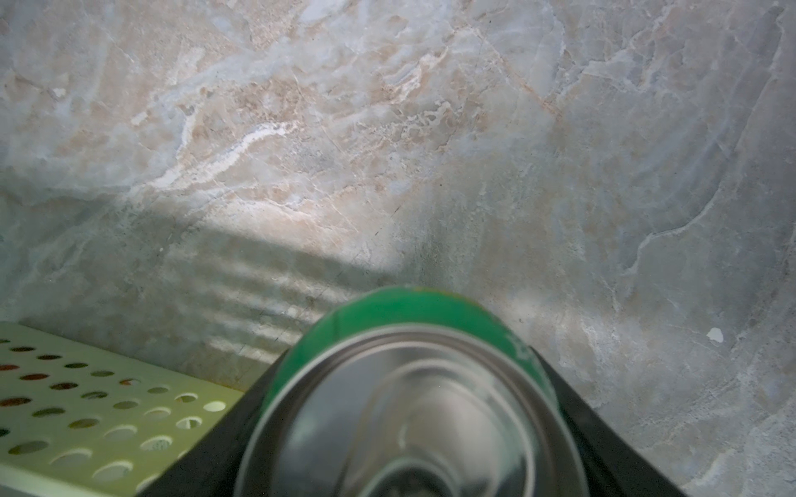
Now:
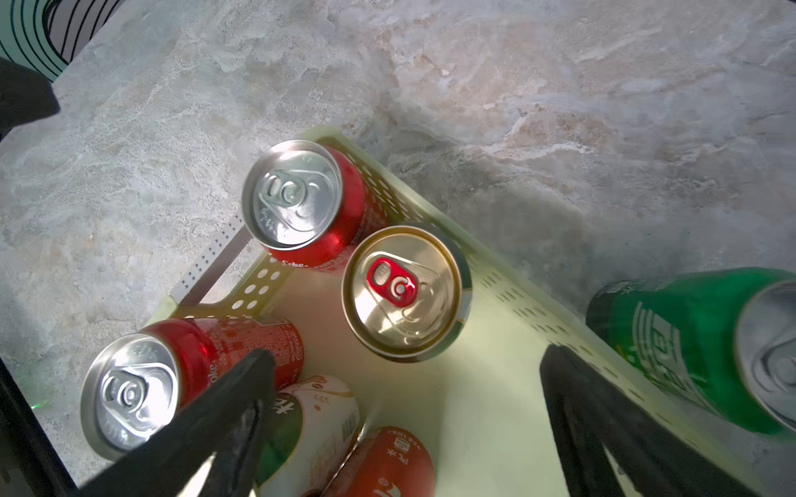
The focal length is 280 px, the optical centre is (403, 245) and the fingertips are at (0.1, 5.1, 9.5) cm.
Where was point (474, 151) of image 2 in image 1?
[144, 193]
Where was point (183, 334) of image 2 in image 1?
out of view
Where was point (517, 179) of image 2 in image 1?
[214, 209]
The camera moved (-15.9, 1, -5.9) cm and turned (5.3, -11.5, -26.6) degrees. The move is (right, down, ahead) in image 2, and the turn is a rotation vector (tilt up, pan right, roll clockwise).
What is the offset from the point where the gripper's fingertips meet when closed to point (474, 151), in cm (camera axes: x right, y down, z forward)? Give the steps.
In image 1: (144, 193)
Lens distortion: small
Without the rotation = (144, 193) rotated by (-5.3, 11.5, 26.6) degrees = (272, 142)
Parallax in x = 272 − 474 = -202 px
Pixels from centre = 272 − 403 = -131 px
Depth = (focal length × move right − pixels from centre × move ahead) / parallax = (280 × (-15.9) − (-131) × (-5.9)) / (-202) = (-4452 − 772.9) / (-202) = -5224.9 / (-202) = 25.9 cm
Right of the camera ≈ 6.5 cm
Down from the camera ≈ -8.1 cm
Offset = (right, down, depth) − fingertips = (6.5, -8.1, 25.9) − (0.1, 5.1, 9.5) = (6.4, -13.2, 16.4) cm
Between the fingers? no
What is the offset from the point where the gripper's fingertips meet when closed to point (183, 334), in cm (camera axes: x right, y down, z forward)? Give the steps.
In image 1: out of view, so can't triangulate
Depth by eye ≈ 14.0 cm
Right of the camera ≈ -11.1 cm
Down from the camera ≈ 4.2 cm
Offset = (right, down, depth) − fingertips = (-11.1, 4.2, 14.0) − (0.1, 5.1, 9.5) = (-11.2, -0.9, 4.5) cm
Between the fingers? no
